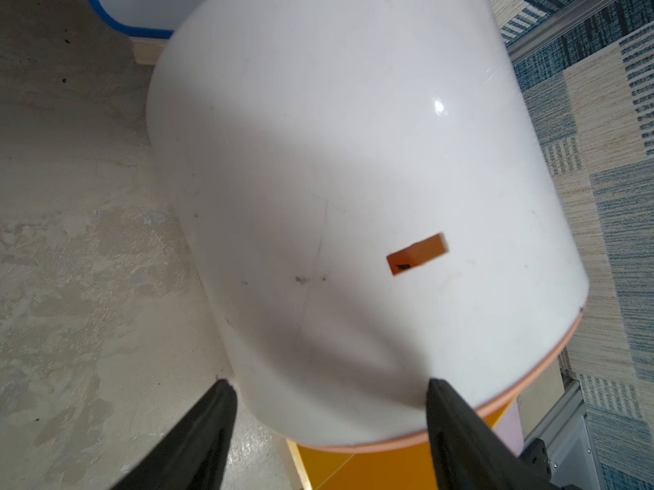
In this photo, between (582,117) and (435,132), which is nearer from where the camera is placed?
(435,132)

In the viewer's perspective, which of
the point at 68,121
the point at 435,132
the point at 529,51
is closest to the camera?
the point at 435,132

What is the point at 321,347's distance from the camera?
0.356 feet

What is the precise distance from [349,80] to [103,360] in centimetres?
28.2

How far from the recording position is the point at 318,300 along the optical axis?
105 millimetres

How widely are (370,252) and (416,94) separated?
0.055m

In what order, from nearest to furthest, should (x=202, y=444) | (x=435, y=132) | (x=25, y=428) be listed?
1. (x=202, y=444)
2. (x=435, y=132)
3. (x=25, y=428)

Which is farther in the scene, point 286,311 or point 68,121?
point 68,121

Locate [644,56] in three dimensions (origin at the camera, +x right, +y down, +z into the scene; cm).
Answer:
(55.1, -30.6, 44.7)

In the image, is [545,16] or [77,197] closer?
[77,197]

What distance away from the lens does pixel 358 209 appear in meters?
0.097

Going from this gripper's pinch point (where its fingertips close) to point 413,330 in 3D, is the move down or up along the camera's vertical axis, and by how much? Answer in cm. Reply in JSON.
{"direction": "up", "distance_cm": 1.9}

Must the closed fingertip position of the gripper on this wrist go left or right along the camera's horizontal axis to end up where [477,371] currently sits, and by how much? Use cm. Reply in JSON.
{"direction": "right", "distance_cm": 5.3}

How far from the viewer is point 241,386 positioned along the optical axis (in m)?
0.142

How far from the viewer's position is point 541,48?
1.851 ft

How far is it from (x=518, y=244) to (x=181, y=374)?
11.24 inches

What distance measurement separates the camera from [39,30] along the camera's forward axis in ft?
0.790

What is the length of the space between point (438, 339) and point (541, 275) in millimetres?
51

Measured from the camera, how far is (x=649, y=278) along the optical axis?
487 mm

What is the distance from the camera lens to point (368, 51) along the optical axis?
9.2 centimetres

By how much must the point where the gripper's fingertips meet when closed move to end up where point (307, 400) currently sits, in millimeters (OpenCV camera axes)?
(-12, 12, 20)

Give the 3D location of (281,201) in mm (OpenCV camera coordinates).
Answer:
(-17, -15, 100)

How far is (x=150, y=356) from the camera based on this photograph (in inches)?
9.94

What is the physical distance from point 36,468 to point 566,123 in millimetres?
888

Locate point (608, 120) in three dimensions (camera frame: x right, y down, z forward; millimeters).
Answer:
(540, -223, 499)

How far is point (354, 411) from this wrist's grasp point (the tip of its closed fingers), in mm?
21

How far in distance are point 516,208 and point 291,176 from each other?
0.088 meters
